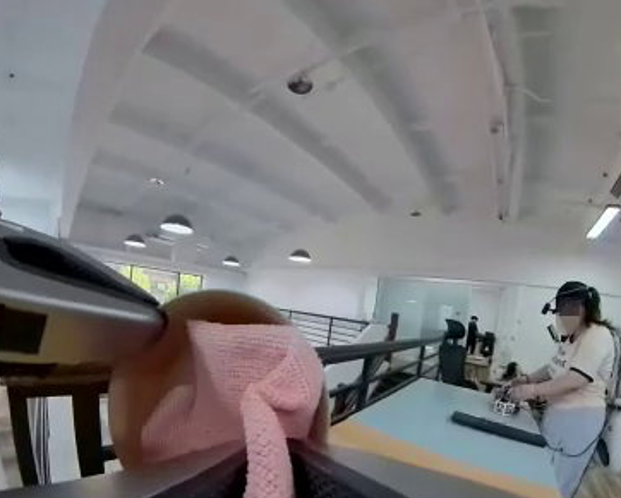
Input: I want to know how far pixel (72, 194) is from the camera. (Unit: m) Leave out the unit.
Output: 2.56
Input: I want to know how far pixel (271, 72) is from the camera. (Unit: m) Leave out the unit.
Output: 2.96
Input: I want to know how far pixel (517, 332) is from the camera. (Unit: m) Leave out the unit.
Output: 4.64
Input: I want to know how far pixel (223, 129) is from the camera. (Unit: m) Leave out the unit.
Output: 3.99
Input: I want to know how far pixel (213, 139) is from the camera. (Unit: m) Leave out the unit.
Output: 4.28
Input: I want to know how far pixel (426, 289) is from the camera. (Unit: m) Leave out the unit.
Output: 6.63
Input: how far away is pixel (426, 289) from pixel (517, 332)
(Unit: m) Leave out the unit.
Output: 2.48
